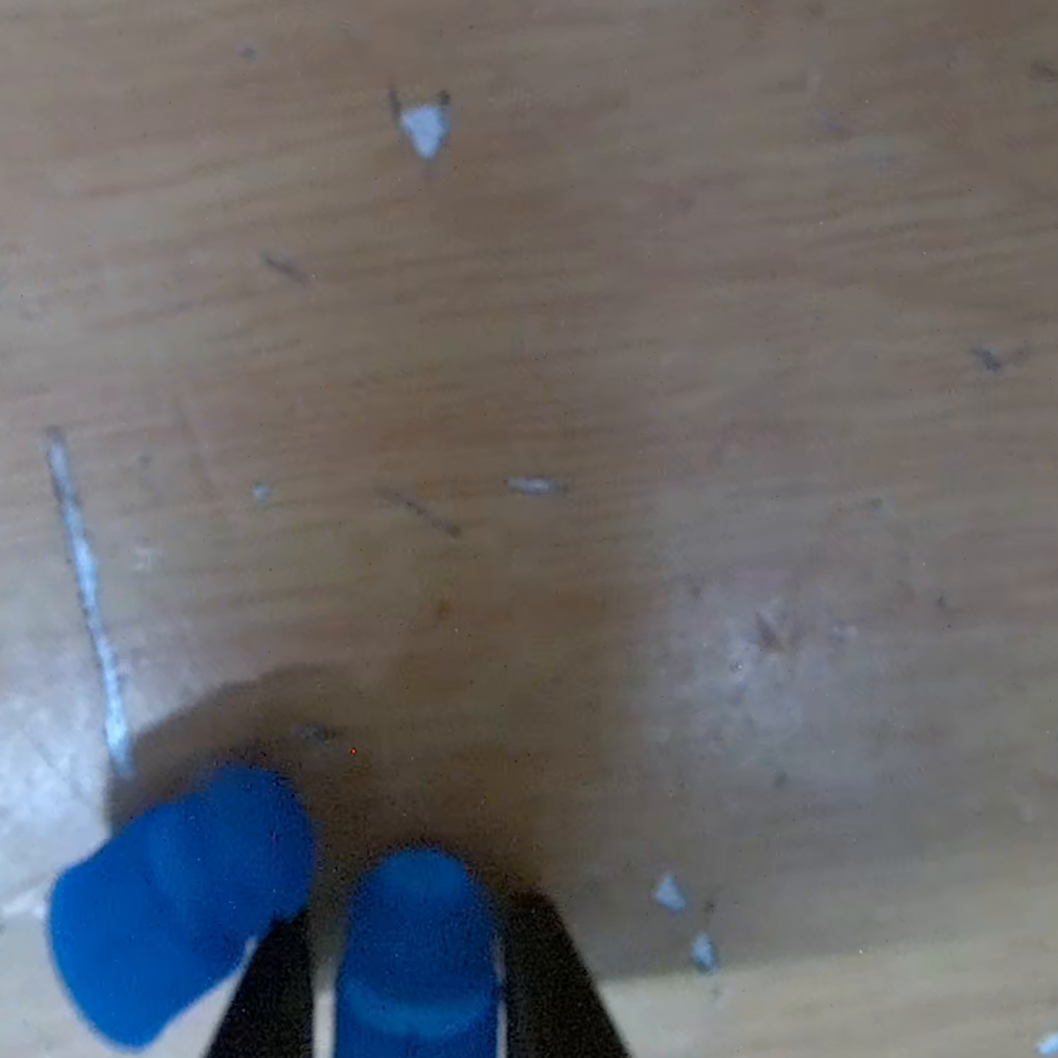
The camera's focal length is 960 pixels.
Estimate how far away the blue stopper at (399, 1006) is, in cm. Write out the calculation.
Actual size ≈ 1.4 cm
Opposite edges: (335, 1006), (500, 1006)
Apparent size = 500 - 335 = 165 px
Distance = focal length × actual size / apparent size = 960 × 1.4 / 165 = 8.1 cm
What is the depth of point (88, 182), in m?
0.07
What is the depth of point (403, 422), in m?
0.08
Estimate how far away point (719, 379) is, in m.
0.08
